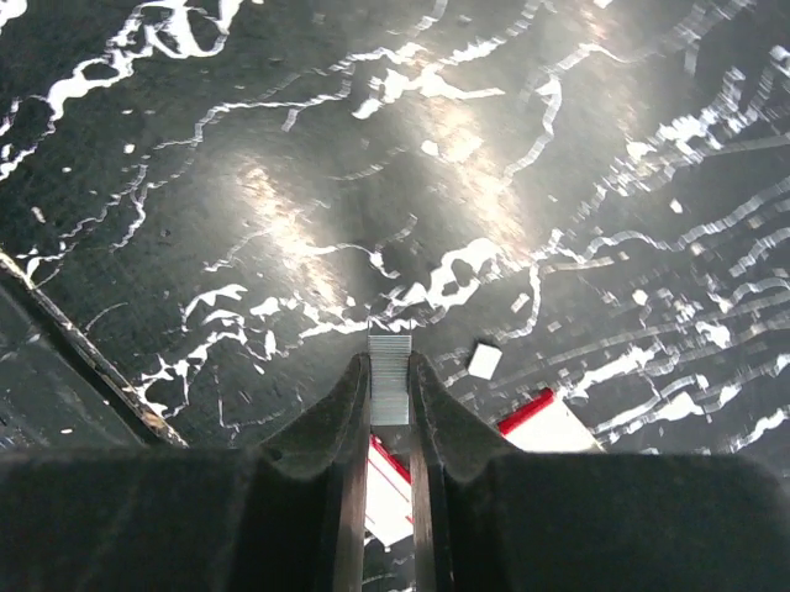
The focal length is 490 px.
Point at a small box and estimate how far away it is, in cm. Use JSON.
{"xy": [486, 357], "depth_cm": 25.7}
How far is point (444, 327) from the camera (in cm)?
25.4
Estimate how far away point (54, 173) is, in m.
0.213
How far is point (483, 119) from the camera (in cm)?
21.6
